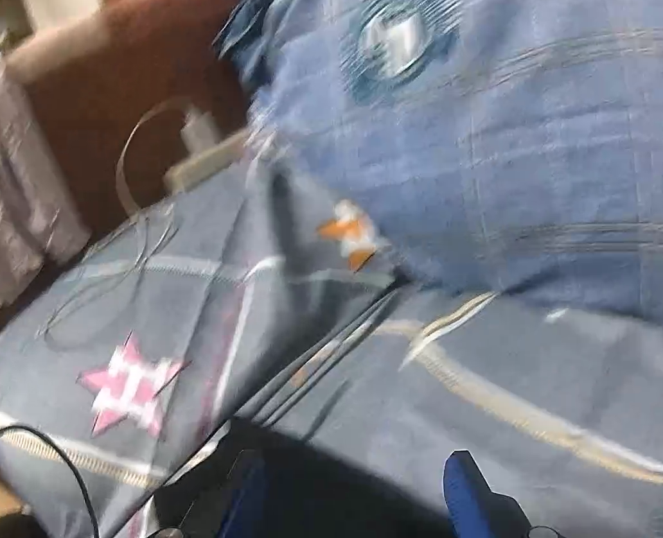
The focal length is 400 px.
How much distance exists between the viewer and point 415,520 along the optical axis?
7.08 inches

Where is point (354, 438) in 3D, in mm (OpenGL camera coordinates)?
(16, -118, -259)

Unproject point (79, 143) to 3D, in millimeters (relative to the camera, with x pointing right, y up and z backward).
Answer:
(-337, 191, -447)

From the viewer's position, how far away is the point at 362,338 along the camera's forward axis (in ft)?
1.217

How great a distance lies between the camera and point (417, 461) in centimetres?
21.7

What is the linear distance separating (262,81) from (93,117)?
0.826 ft

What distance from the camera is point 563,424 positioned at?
0.659 feet

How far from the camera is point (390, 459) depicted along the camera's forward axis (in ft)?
0.742

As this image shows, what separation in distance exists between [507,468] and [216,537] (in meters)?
0.185

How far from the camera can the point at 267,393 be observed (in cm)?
32.2

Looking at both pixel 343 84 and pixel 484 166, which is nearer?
pixel 484 166

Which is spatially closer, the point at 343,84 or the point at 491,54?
the point at 491,54

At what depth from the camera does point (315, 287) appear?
39.1 cm

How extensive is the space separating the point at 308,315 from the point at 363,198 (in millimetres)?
149

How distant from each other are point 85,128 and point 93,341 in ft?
1.033

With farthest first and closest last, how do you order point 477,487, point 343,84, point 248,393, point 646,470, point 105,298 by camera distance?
point 343,84 > point 105,298 > point 248,393 > point 646,470 > point 477,487

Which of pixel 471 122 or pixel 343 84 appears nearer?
pixel 471 122

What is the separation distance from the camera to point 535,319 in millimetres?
306

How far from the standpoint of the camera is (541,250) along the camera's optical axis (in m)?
0.307

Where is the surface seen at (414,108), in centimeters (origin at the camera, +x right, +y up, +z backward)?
(7.7, 16.1, -36.4)

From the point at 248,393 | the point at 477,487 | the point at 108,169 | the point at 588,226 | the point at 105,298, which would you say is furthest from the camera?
the point at 108,169

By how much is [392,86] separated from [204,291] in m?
0.278

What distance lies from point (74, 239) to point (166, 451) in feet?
1.102
